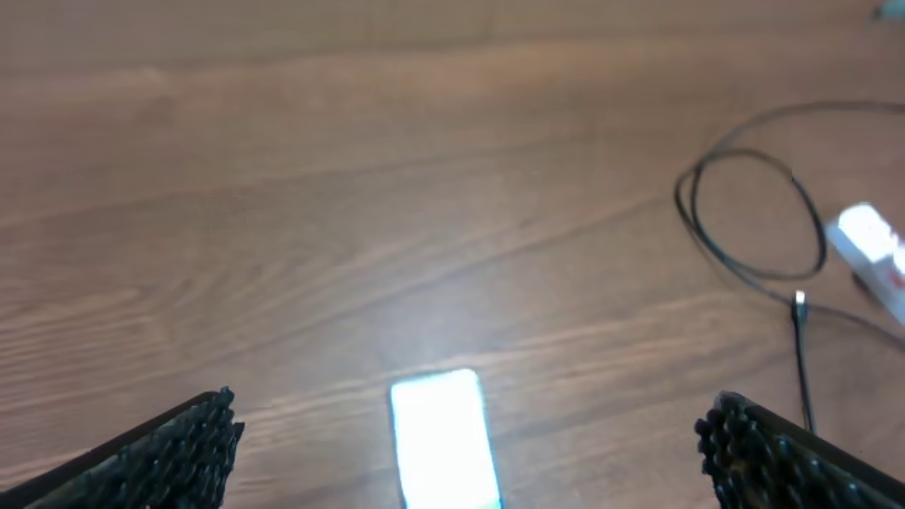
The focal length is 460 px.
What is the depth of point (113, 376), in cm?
35.8
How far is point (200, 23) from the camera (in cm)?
46.3
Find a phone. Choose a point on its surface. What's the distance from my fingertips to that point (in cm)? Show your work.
Where the fingertips would meet: pixel (449, 418), depth ~ 9.5 cm
Phone: pixel (444, 457), depth ~ 36.9 cm
Ahead = object depth - fingertip depth = 36.9 - 9.5 = 27.4 cm
Right of the fingertips ~ -0.6 cm
Down from the fingertips ~ 12.9 cm
Straight-line distance = sqrt(ahead**2 + right**2 + down**2) = sqrt(27.4**2 + (-0.6)**2 + 12.9**2) = 30.3 cm
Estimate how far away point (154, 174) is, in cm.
43.3
